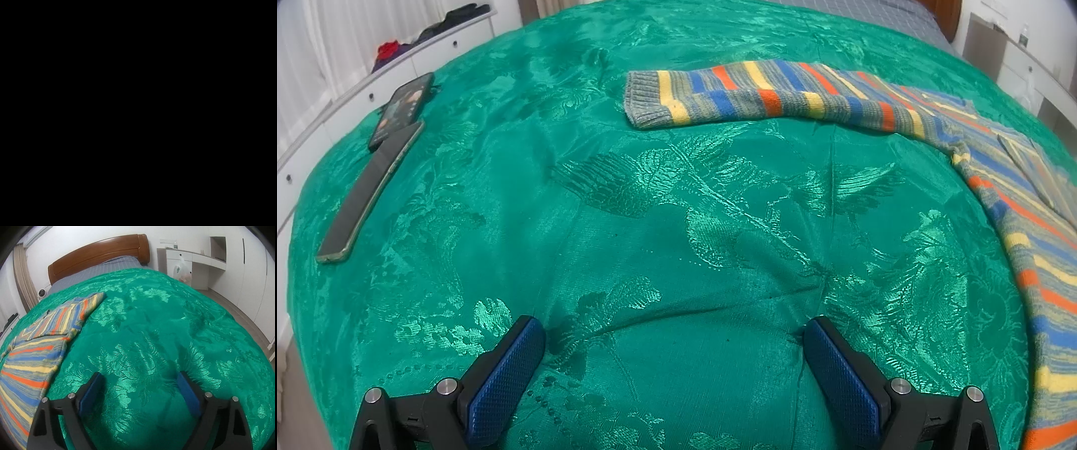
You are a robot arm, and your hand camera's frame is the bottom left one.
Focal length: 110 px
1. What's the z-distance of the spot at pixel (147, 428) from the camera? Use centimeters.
6.5
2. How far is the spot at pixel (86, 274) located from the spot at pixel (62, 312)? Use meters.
1.205
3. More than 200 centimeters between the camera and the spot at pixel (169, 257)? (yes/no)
no
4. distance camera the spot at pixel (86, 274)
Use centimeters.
100.5
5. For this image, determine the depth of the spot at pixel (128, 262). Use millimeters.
1044
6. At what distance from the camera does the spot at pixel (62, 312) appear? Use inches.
8.8
